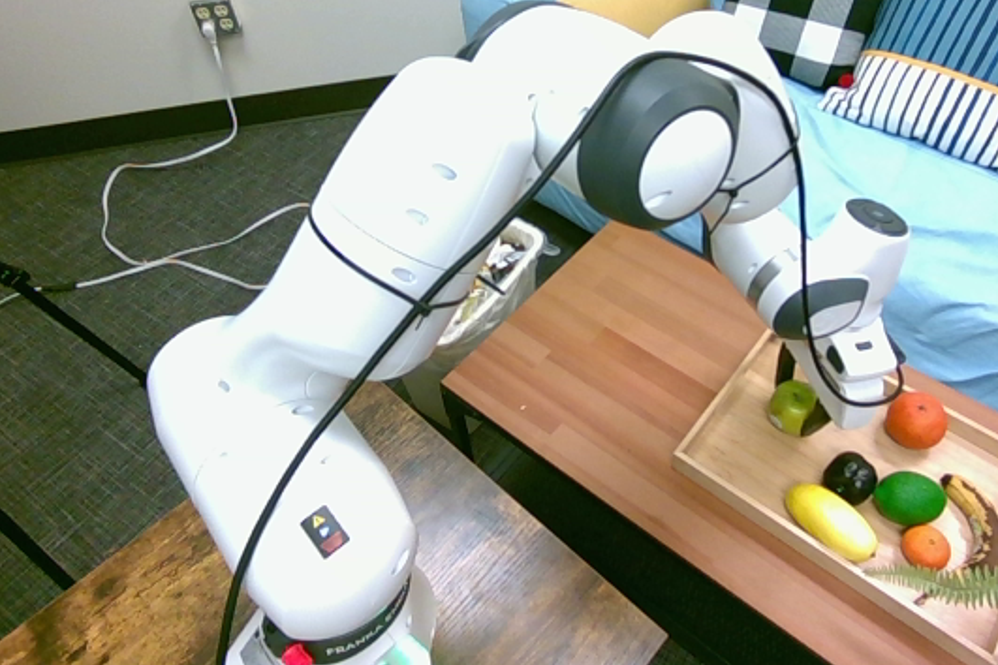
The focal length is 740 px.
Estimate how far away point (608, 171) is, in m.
0.42
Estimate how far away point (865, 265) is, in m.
0.75
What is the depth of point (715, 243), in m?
0.81
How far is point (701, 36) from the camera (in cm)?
50.6
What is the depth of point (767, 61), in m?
0.51
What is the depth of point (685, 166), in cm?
41.6
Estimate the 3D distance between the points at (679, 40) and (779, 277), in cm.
32.5
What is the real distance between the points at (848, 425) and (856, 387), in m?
0.05
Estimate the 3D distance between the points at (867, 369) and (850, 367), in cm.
1.9
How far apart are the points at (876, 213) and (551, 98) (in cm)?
45.8
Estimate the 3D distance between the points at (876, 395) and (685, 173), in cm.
54.0
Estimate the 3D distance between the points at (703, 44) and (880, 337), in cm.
48.2
